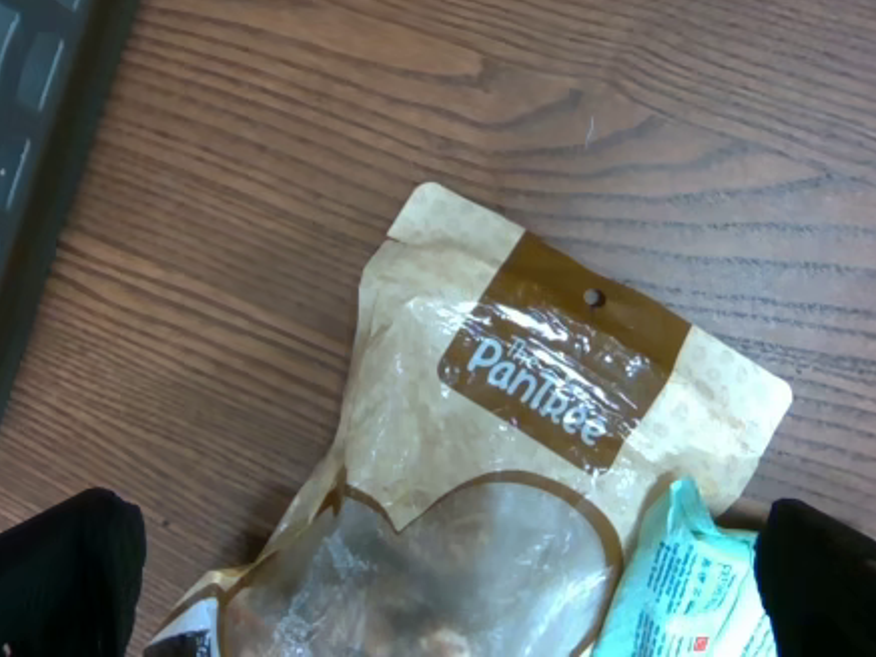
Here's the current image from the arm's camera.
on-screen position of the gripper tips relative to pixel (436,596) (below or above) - above
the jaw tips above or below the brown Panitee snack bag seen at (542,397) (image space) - below
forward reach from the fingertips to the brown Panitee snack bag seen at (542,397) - 12 cm
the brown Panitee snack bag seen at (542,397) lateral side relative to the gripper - right
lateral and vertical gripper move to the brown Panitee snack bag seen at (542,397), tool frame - right by 3 cm; down by 6 cm
